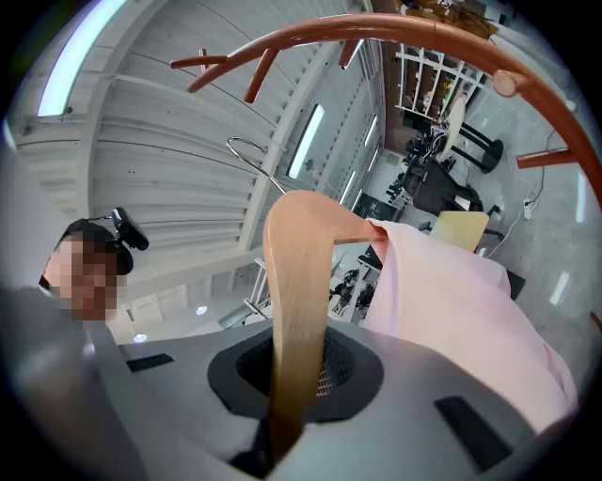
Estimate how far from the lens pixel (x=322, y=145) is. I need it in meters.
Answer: 2.7 meters or so.
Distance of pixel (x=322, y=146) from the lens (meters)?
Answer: Close to 2.8 meters.
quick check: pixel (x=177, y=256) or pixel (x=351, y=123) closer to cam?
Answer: It looks like pixel (x=177, y=256) is nearer.
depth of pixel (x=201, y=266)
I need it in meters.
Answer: 1.6 meters from the camera.
